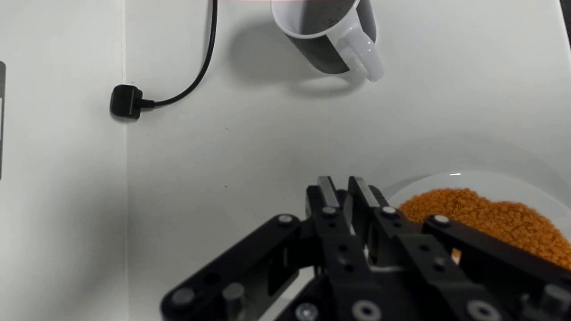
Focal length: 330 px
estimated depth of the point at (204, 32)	47.4 cm.
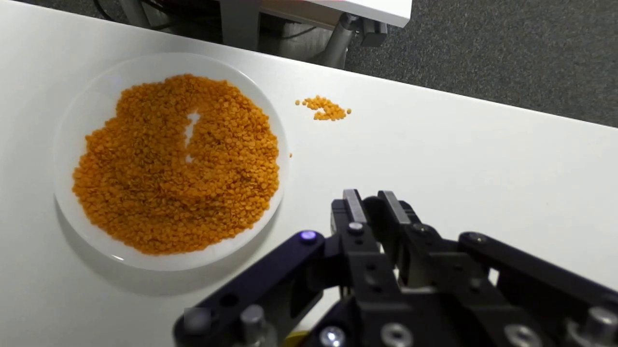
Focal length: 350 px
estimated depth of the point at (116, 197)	27.3 cm.
